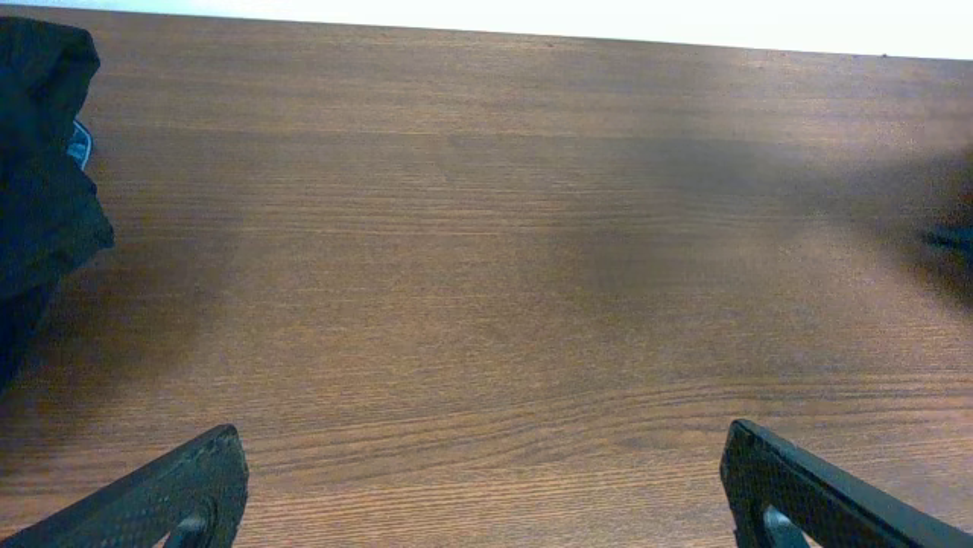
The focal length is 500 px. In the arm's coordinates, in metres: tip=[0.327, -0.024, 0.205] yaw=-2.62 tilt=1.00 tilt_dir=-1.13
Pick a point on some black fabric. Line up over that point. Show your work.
Black fabric: pixel (55, 229)
Spot straight below the gripper: (436, 527)
Gap right in the picture ≈ -0.212 m
Gap up in the picture ≈ 0.130 m
Picture right, in the arm's axes = (cos(yaw), sin(yaw)) = (cos(-2.62), sin(-2.62)) = (-0.867, -0.498)
Picture up, in the arm's axes = (-sin(yaw), cos(yaw)) = (0.498, -0.867)
Move = gap right × picture right + gap up × picture up = -0.212 × (-0.867, -0.498) + 0.130 × (0.498, -0.867) = (0.249, -0.007) m
New position = tip + move = (0.327, -0.024) + (0.249, -0.007) = (0.576, -0.031) m
Distance to move = √(0.249² + (-0.007)²) = 0.249 m
Lined up before moving (within 0.02 m)? 0.249 ≥ 0.02, so no
